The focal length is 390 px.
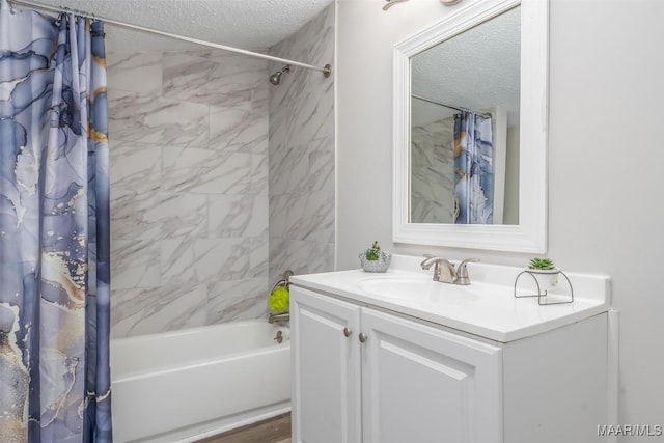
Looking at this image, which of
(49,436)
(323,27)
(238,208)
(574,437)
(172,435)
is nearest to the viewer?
(574,437)

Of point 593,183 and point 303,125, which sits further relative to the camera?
point 303,125

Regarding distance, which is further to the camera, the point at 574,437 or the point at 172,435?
the point at 172,435

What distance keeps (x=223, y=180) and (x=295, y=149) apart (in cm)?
61

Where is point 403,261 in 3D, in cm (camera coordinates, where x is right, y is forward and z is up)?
(33, 180, -19)

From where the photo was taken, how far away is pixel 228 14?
230 cm

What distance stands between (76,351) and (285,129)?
186cm

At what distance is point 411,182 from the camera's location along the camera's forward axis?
5.92 feet

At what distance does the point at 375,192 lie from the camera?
2.02m

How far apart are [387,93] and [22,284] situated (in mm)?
1802

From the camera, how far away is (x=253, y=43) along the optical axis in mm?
2824

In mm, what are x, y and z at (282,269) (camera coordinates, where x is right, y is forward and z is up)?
(-366, 2883, -354)

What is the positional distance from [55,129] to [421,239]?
5.35ft

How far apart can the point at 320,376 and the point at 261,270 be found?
1703 millimetres

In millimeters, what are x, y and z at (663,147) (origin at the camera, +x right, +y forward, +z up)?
(869, 1019, 193)

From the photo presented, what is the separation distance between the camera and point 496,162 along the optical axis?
1.44 metres

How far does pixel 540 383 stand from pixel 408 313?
0.35 m

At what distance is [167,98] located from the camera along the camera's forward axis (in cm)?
269

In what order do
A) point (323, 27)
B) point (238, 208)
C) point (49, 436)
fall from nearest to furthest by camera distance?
point (49, 436) → point (323, 27) → point (238, 208)

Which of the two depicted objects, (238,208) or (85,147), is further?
(238,208)

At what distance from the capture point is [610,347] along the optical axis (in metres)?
1.11

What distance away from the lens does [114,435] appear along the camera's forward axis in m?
1.84

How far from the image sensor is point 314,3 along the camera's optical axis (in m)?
2.31
